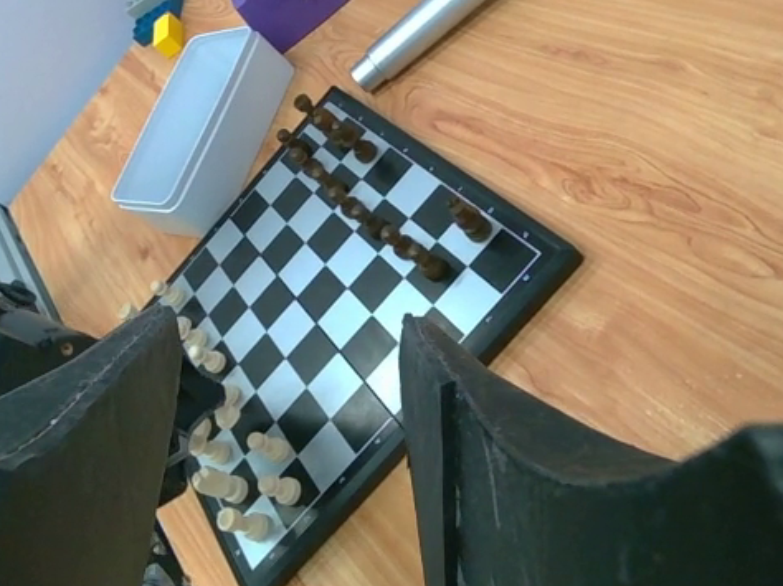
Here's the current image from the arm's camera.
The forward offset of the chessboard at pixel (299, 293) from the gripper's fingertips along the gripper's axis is 21.7 cm.
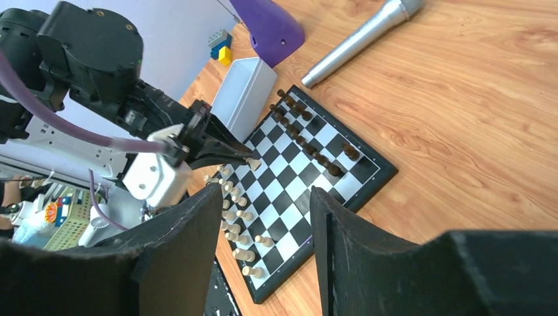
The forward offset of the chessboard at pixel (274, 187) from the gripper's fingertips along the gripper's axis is 18.9 cm.
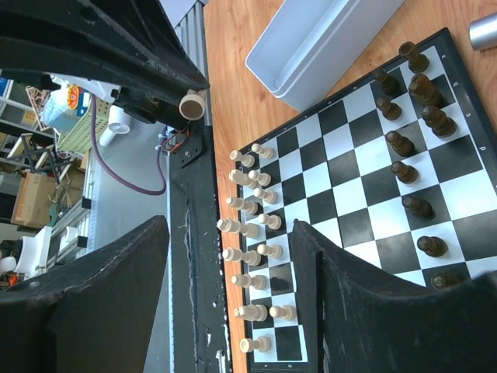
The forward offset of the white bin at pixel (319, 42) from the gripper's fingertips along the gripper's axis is 25.6 cm.
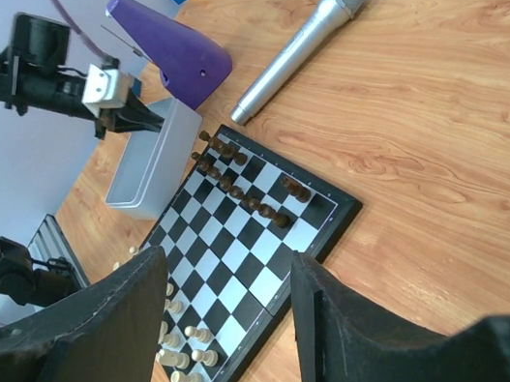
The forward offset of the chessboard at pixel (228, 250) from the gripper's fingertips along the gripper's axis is 19.3 cm.
